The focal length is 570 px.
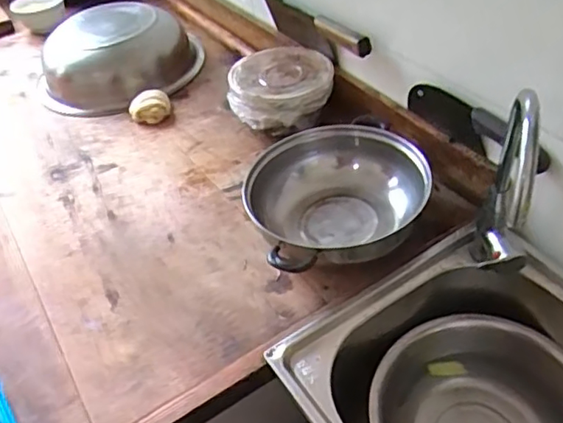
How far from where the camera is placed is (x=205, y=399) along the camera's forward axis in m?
0.670

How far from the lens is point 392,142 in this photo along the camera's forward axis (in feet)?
2.699

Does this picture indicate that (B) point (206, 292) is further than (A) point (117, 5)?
No

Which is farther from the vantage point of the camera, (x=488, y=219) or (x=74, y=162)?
(x=74, y=162)

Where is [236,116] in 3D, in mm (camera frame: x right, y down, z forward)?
(-86, -179, 1092)

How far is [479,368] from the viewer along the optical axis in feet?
2.685

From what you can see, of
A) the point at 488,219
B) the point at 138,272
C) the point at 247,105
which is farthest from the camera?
the point at 247,105

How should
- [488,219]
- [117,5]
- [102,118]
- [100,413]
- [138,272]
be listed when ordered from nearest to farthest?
1. [100,413]
2. [488,219]
3. [138,272]
4. [102,118]
5. [117,5]

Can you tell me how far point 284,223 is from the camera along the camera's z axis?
828 mm

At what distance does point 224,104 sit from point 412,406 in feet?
2.139

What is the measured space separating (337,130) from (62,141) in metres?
0.546

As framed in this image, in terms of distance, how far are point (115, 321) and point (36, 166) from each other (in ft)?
1.388

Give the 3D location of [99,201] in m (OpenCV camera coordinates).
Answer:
(-0.302, -0.016, 0.957)

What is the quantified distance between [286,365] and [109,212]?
40.8 centimetres

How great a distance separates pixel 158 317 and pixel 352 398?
290mm

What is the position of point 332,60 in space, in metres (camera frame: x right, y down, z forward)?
(0.092, -0.269, 1.027)

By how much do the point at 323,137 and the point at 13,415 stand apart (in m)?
0.557

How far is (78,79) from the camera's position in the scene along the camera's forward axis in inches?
45.93

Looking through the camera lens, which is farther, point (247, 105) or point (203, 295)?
point (247, 105)

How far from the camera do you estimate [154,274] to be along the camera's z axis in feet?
2.744

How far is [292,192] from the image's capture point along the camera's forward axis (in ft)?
2.930

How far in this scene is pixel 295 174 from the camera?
0.877 metres

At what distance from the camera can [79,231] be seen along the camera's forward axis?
0.907 m
